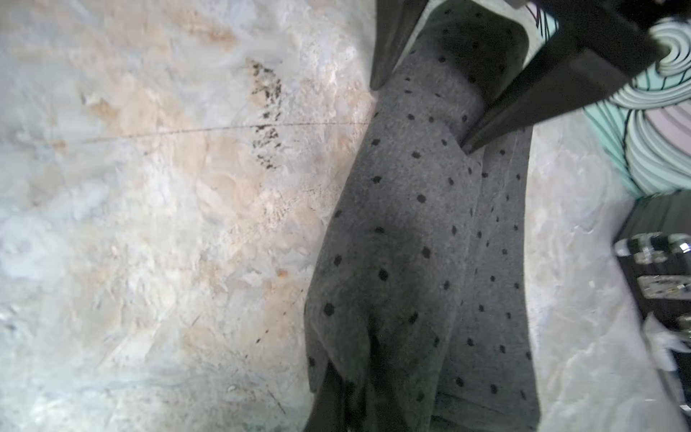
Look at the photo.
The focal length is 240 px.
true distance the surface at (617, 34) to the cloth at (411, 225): 92mm
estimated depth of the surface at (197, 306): 97mm
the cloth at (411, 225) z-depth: 113mm
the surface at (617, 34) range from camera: 81mm
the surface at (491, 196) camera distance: 169mm
